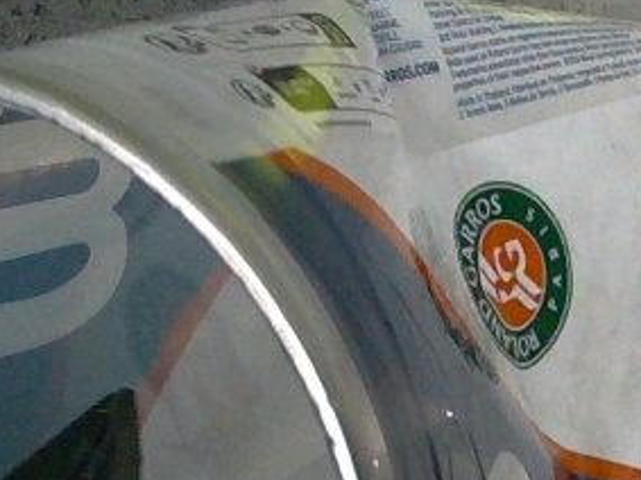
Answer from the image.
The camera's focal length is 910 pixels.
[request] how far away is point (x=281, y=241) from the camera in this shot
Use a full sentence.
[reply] The camera sees point (x=281, y=241) at a depth of 0.077 m.
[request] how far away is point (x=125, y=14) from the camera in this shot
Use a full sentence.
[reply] The camera sees point (x=125, y=14) at a depth of 0.151 m.
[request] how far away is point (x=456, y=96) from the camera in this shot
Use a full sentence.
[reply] The camera sees point (x=456, y=96) at a depth of 0.131 m.
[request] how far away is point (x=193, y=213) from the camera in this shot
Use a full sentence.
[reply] The camera sees point (x=193, y=213) at a depth of 0.074 m.
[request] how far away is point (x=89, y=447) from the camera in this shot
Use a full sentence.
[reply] The camera sees point (x=89, y=447) at a depth of 0.091 m.
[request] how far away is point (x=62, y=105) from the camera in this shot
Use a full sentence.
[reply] The camera sees point (x=62, y=105) at a depth of 0.077 m.
